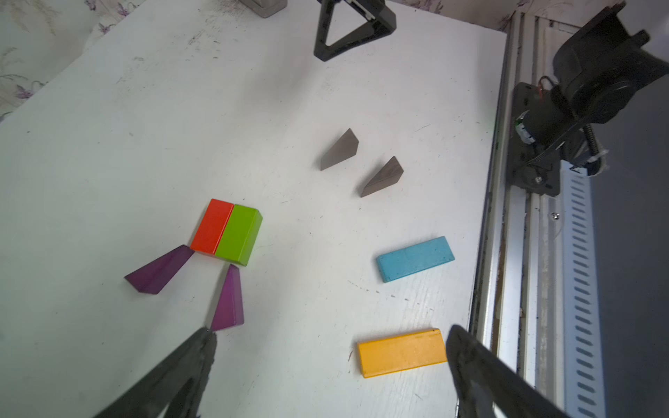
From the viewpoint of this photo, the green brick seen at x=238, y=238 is 26.6 centimeters away.
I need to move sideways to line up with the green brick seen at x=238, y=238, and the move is 10.5 centimeters left.
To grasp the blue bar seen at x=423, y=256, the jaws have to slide right.
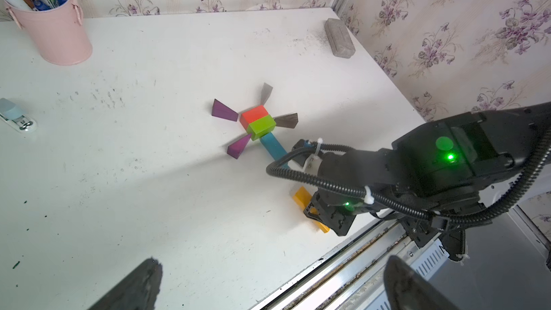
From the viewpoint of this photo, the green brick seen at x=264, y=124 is 51.6 centimeters away.
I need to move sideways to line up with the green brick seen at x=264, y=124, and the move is 1.9 centimeters left.
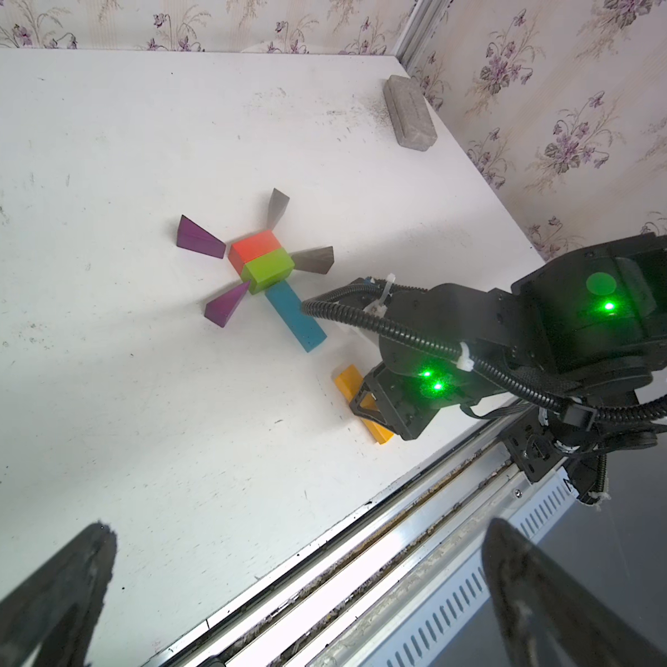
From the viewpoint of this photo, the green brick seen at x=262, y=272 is 45.9 centimeters away.
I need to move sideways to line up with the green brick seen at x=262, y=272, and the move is 4.4 centimeters left.
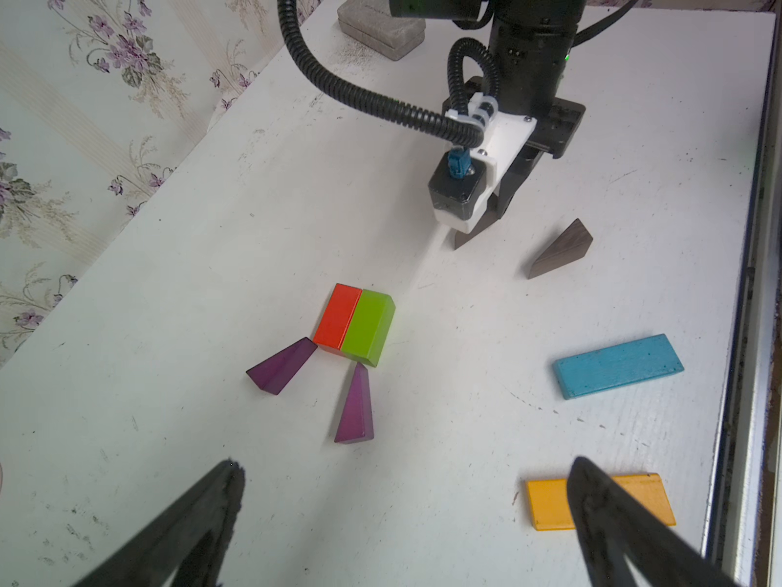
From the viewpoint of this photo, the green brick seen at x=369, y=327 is 30.2 centimeters away.
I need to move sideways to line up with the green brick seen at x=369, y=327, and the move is 3.2 centimeters left.
